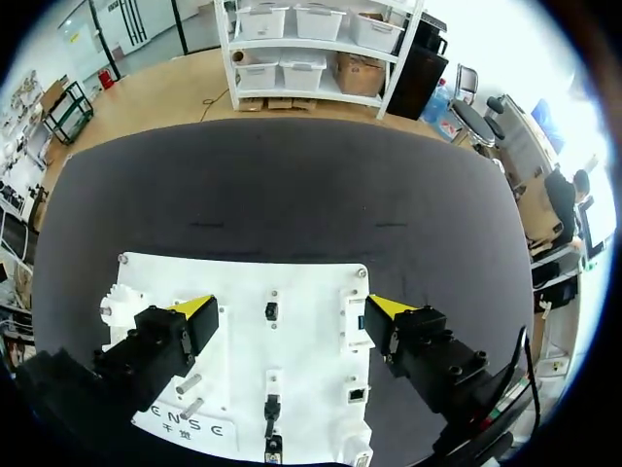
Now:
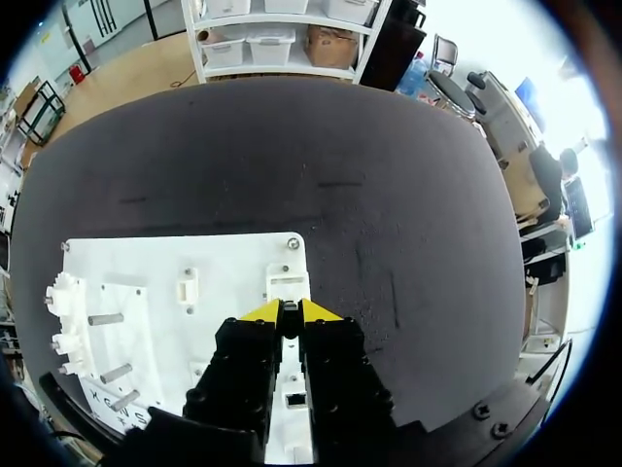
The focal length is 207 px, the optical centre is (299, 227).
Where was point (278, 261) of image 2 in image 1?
[349, 286]
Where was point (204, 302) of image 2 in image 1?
[287, 318]
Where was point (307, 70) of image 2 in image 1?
[337, 97]
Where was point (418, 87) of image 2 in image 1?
[441, 114]
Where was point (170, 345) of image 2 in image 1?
[247, 356]
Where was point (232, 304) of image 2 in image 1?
[312, 319]
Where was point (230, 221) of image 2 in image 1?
[308, 252]
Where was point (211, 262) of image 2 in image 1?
[294, 285]
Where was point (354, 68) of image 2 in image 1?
[381, 96]
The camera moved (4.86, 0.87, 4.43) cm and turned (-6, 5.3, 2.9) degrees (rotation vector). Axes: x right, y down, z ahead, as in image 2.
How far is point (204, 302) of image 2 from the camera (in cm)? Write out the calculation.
Same point in image 1: (287, 318)
Lens distortion: too large to triangulate
Depth ~ 14.1 cm
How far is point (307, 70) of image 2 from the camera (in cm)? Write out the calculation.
Same point in image 1: (337, 97)
Lens distortion: too large to triangulate
Depth ~ 105.2 cm
